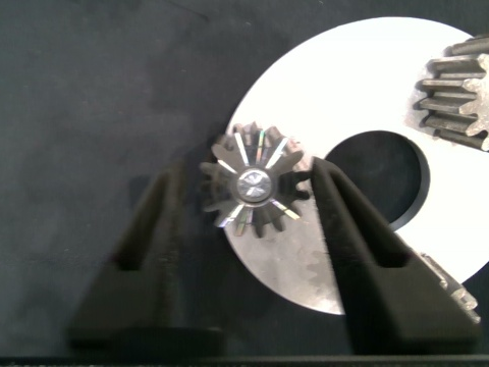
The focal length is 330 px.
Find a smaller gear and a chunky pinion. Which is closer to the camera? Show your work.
Smaller gear: at (253, 184), depth ≈ 12.8 cm
Chunky pinion: at (486, 92), depth ≈ 10.7 cm
Comparison: 10.7 < 12.8
Closer to the camera: chunky pinion
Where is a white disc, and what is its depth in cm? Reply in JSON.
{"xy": [364, 92], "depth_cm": 13.6}
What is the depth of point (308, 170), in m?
0.134
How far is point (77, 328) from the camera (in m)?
0.065
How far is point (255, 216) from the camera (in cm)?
13.2
